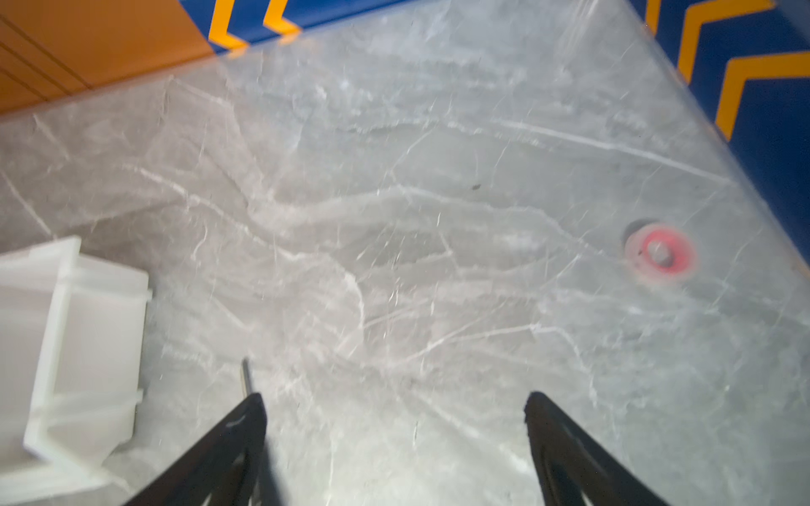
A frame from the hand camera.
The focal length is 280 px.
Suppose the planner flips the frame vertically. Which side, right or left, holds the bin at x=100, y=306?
left
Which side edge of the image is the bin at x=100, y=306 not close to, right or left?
right
